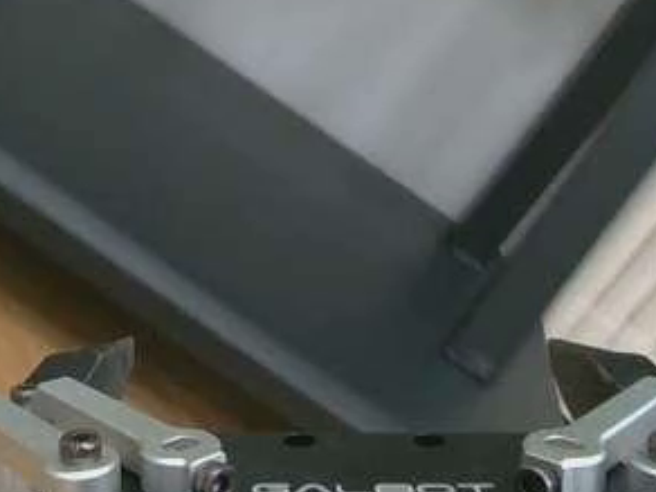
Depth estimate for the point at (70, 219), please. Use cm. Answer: 47.7 cm
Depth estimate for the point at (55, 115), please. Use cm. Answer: 55.3 cm
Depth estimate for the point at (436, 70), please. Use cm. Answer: 87.6 cm
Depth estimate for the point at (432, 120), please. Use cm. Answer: 89.5 cm
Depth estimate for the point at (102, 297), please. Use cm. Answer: 58.3 cm
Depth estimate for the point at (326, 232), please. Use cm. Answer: 66.1 cm
